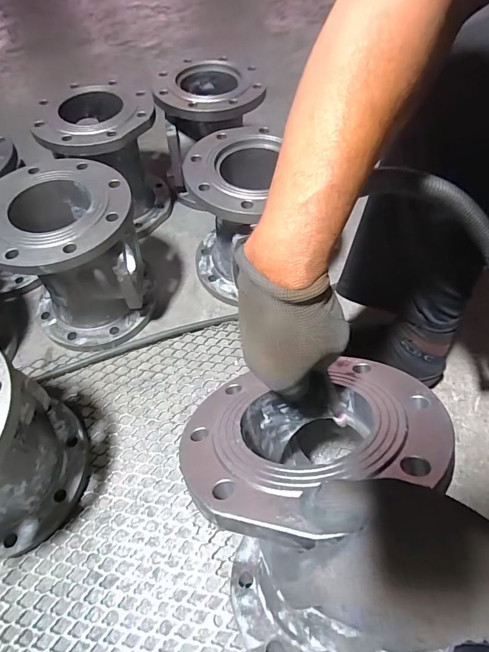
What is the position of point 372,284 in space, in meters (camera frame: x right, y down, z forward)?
(0.189, -0.061, 0.554)

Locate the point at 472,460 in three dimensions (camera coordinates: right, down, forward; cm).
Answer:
(36.9, 21.9, 61.1)

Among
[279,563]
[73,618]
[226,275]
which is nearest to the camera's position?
[279,563]

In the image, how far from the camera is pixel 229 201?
0.573 m

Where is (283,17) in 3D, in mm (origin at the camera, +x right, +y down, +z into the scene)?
(166, -1362, 1622)

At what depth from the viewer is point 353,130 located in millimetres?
223

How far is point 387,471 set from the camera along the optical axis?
0.916 feet

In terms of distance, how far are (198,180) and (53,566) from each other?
0.619m

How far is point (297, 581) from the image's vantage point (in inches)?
8.89

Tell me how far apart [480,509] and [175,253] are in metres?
0.745

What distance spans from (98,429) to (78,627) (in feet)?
0.869

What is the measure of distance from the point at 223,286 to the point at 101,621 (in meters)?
0.573

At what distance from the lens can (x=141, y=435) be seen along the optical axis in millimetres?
614

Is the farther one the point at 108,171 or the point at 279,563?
the point at 108,171

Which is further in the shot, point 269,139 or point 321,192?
point 269,139

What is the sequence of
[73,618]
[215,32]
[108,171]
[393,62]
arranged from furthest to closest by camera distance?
[215,32] > [108,171] > [73,618] > [393,62]

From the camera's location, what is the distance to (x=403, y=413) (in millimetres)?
334

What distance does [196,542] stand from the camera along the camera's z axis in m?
0.528

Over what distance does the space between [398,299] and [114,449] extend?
0.510 meters

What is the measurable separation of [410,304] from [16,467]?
59.2cm

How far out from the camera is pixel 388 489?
23.7 cm

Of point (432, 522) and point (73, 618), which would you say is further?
point (73, 618)

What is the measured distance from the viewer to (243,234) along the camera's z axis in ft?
2.042
